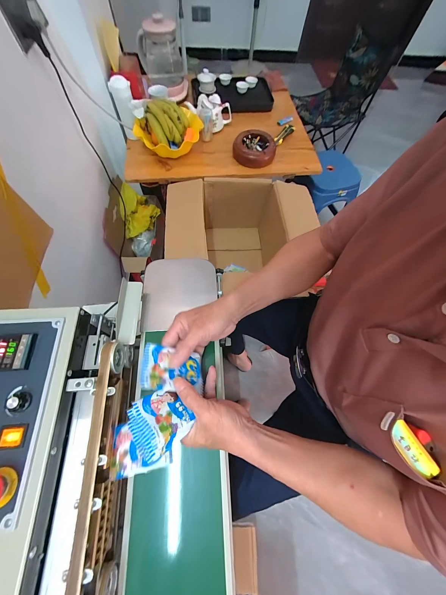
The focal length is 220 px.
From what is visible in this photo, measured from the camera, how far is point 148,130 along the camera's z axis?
2.604 feet

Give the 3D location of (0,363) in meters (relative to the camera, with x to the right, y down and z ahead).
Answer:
(-0.287, 0.085, 0.281)

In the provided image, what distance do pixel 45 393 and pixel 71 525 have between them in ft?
0.49

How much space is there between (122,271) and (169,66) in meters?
0.90

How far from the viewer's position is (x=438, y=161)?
0.21 meters

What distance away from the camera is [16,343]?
0.29 m

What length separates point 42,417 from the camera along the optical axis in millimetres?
273

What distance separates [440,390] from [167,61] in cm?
136.1

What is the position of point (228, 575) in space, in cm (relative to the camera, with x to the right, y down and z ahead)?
(1.0, 48.6, 38.1)

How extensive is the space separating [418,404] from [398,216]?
0.20 m

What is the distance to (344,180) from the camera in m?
1.06

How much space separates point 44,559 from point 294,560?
3.087ft

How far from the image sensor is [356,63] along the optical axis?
4.170ft

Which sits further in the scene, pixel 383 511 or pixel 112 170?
pixel 112 170

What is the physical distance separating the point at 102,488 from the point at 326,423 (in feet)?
1.32

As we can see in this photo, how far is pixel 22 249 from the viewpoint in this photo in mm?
549

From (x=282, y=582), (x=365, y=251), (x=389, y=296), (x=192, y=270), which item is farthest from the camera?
(x=282, y=582)

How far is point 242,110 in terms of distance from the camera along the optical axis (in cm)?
102.5

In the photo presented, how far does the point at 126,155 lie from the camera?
862 mm

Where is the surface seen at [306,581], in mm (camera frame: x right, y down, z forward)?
(289, 980, 754)

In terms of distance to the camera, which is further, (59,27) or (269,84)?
(269,84)

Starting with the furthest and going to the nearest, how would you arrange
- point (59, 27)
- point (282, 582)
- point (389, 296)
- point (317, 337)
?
point (282, 582) > point (59, 27) > point (317, 337) > point (389, 296)

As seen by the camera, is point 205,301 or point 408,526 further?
point 205,301
